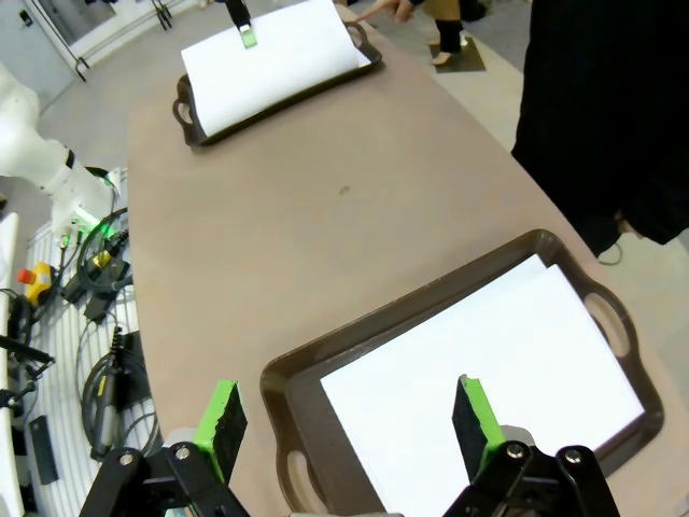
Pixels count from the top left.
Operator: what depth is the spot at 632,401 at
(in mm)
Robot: The spot at 632,401 sits about 332 mm away.
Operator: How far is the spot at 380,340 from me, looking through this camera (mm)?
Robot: I'd say 430 mm.
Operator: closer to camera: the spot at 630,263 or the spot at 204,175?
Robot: That's the spot at 204,175.
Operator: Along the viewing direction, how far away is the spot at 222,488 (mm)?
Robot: The spot at 222,488 sits about 80 mm away.
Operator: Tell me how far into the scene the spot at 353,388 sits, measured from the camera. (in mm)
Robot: 411 mm.
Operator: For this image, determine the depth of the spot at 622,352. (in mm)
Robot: 355 mm from the camera.
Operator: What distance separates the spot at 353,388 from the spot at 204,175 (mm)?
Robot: Roughly 436 mm in a straight line.
